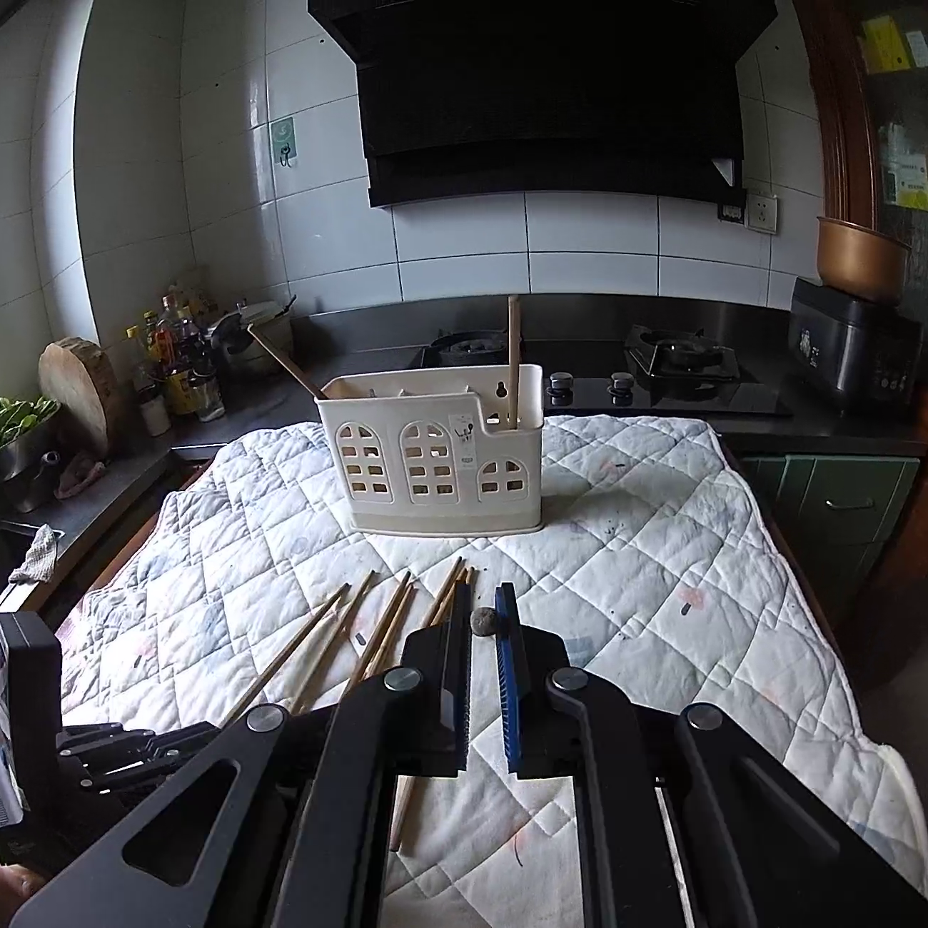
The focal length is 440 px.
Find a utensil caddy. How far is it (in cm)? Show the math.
Location: (428, 455)
Edges: (332, 455), (540, 448)
Apparent span = √((540 - 332)² + (455 - 448)²) = 208 px
Physical span ≈ 18.8 cm
Distance = focal length × physical span / apparent span = 440 × 18.8 / 208 = 39.8 cm
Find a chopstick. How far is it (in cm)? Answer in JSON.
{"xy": [285, 652], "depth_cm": 30.8}
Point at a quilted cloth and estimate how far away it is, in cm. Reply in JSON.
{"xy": [666, 587], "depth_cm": 33.6}
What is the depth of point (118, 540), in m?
0.599
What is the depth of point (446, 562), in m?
0.392
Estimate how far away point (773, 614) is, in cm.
29.2
